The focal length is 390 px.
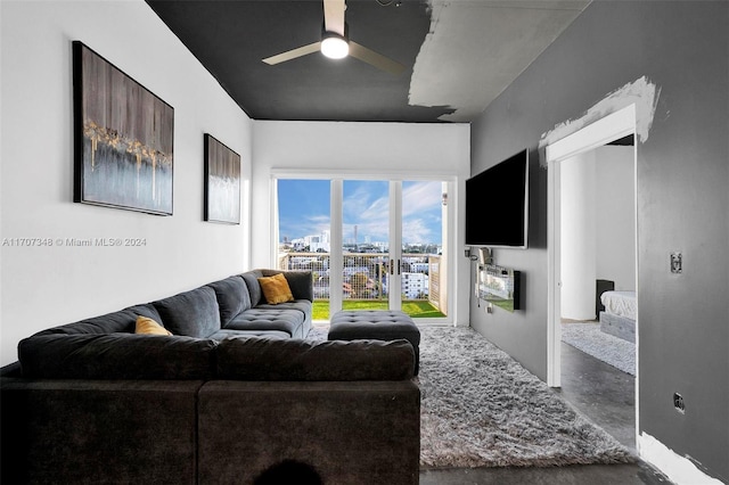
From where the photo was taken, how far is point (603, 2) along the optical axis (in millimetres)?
2576

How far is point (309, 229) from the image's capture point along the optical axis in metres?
5.60

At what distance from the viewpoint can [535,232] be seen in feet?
11.6

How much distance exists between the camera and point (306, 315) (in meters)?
4.28

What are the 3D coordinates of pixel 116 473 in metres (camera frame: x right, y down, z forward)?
(-0.88, 0.82, 1.39)

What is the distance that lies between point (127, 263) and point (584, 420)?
312 centimetres

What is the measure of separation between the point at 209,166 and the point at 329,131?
6.93 ft

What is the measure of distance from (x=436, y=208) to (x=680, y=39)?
12.3 feet

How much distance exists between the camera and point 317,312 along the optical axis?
5.64 metres

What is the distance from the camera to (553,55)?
10.6ft

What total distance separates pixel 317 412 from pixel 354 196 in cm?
435

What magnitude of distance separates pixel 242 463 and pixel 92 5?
2.42 metres

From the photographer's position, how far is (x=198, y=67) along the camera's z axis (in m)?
3.58

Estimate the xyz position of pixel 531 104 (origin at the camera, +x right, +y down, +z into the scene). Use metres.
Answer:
(1.55, -1.28, 3.65)

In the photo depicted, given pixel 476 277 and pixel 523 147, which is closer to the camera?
pixel 523 147

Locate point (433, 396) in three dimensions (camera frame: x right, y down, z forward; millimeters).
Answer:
(517, 1157, 2949)

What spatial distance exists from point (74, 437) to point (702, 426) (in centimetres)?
262

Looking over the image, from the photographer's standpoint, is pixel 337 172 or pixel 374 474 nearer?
pixel 374 474

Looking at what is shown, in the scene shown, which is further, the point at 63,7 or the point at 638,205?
the point at 638,205

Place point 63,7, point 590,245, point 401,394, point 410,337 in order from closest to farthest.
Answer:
point 401,394
point 63,7
point 410,337
point 590,245

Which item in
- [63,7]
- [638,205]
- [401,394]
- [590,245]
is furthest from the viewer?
[590,245]

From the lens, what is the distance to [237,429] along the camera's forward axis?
1.39 metres

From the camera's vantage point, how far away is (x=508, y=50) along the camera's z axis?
3.38m
